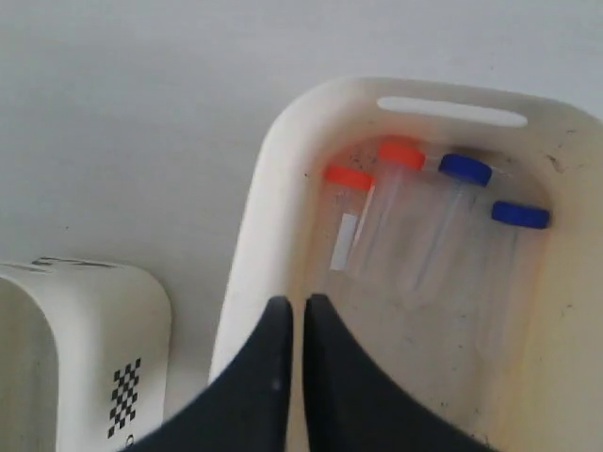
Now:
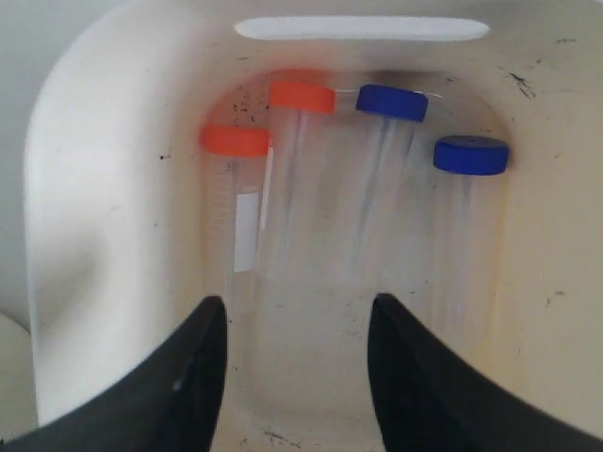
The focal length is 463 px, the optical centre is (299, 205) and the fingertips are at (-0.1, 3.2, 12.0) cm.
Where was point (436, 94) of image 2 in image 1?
[499, 168]
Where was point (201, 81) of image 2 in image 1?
[339, 132]
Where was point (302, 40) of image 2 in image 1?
[413, 112]
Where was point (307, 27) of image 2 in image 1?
[419, 104]
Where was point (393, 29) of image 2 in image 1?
[470, 111]
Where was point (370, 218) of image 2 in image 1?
[437, 252]
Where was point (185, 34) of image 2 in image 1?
[349, 99]
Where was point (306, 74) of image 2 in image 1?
[407, 141]
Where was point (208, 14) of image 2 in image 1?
[367, 89]
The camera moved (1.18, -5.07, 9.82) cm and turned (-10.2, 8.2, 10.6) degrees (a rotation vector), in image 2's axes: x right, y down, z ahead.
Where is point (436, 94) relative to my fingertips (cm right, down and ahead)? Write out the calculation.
Match in image 1: (499, 168)
Lens distortion: small
With the camera's turn undone = (499, 168) rotated by (10.2, -8.2, -10.6) degrees = (413, 57)
Parallax in y = 57 - 94 = -37 px
Pixels from centre = 57 - 205 = -148 px
Depth = (focal length × move down - pixels from centre × move ahead) / parallax = (463 × (-5.07) - (-148) × 9.82) / (-37) = (-2347.41 - (-1453.36)) / (-37) = -894.05 / (-37) = 24.2 cm
Right of the camera = (x - centre x) × depth / focal length = (436 - 299) × 24.2 / 463 = 7.2 cm
Down from the camera = (y - centre y) × depth / focal length = (94 - 205) × 24.2 / 463 = -5.8 cm
Offset = (right, down, depth) - fingertips = (7.2, -5.8, 24.2) - (-0.1, 3.2, 12.0) = (7.3, -9.0, 12.2) cm
Between the fingers? no
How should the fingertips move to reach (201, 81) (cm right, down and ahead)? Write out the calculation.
Match in image 1: (339, 132)
Lens distortion: small
With the camera's turn undone = (339, 132) rotated by (10.2, -8.2, -10.6) degrees = (250, 44)
Parallax in x = 250 - 201 = 49 px
Pixels from centre = 250 - 299 = -49 px
Depth = (focal length × move right - pixels from centre × move ahead) / parallax = (463 × 1.18 - (-49) × 9.82) / 49 = (546.34 - (-481.18)) / 49 = 1027.52 / 49 = 21.0 cm
Right of the camera = (x - centre x) × depth / focal length = (201 - 299) × 21.0 / 463 = -4.4 cm
Down from the camera = (y - centre y) × depth / focal length = (81 - 205) × 21.0 / 463 = -5.6 cm
Offset = (right, down, depth) - fingertips = (-4.4, -5.6, 21.0) - (-0.1, 3.2, 12.0) = (-4.3, -8.8, 9.0) cm
Between the fingers? no
